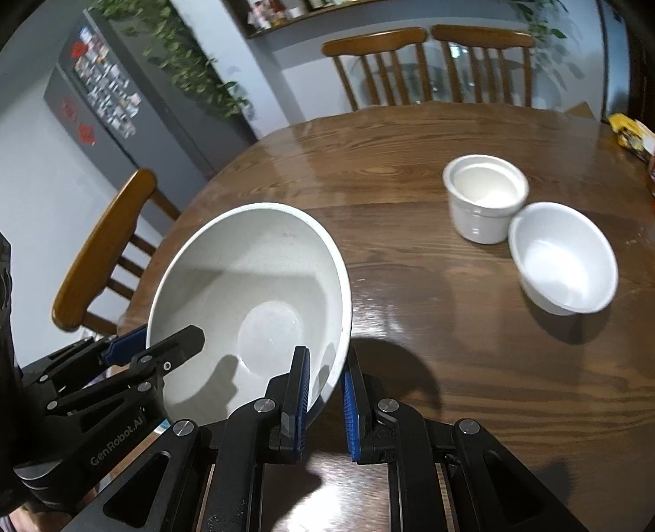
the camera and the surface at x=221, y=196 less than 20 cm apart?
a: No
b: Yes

a

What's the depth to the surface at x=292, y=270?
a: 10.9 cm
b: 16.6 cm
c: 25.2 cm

b

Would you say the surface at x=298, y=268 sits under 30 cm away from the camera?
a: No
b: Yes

b

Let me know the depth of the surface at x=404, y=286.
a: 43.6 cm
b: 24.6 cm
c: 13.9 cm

b

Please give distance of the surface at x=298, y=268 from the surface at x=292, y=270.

0.5 cm

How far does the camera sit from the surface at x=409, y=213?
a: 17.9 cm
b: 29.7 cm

b

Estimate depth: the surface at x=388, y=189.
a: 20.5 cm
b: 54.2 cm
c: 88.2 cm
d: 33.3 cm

d

